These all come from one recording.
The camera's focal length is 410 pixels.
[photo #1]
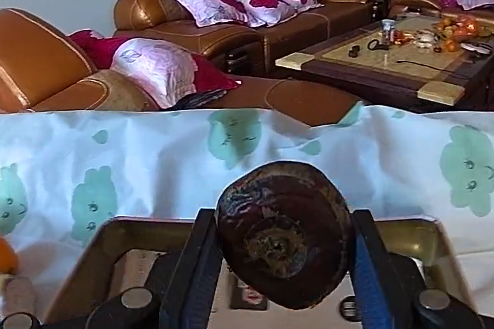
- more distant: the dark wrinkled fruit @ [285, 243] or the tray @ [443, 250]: The tray.
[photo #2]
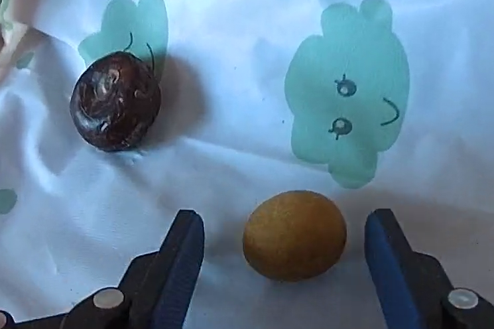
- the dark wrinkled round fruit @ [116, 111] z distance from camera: 14.1 cm.
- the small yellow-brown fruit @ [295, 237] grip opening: 3.0 cm.
